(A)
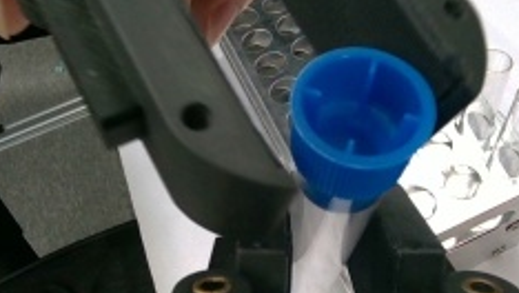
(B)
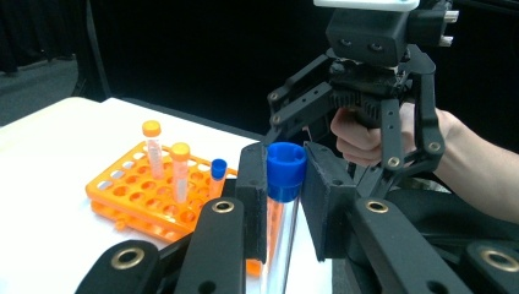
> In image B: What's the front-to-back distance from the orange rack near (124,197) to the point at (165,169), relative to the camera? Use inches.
About 2.1 inches
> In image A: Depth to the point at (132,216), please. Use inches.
About 44.4 inches
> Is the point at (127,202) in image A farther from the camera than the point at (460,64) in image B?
Yes
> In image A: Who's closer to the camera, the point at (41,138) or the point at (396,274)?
The point at (396,274)
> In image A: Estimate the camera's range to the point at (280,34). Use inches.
About 11.6 inches
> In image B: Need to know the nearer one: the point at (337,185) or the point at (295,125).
The point at (337,185)
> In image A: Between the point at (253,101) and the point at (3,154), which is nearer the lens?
The point at (253,101)
